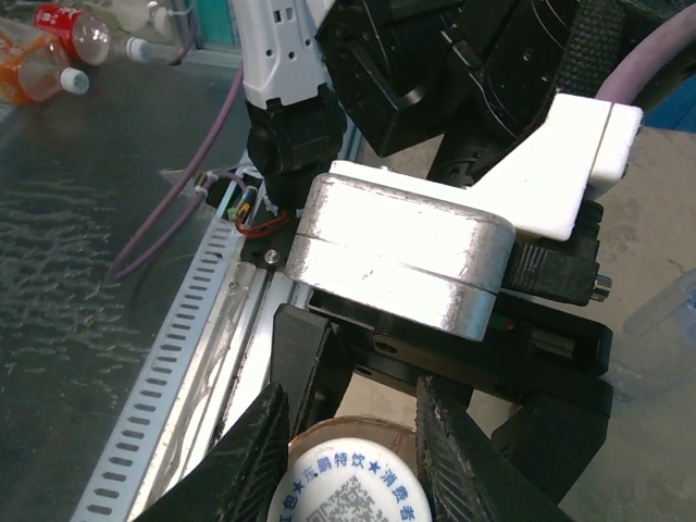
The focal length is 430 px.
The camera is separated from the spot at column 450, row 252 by 8 cm.
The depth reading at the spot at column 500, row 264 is 8 cm.
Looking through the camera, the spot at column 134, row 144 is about 55 cm away.
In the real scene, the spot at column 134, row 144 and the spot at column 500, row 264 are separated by 58 cm, point to point.
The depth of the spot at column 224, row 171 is 53 cm.
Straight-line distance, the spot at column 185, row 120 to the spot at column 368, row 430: 59 cm.
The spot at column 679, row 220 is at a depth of 51 cm.
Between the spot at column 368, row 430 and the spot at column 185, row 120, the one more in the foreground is the spot at column 368, row 430.
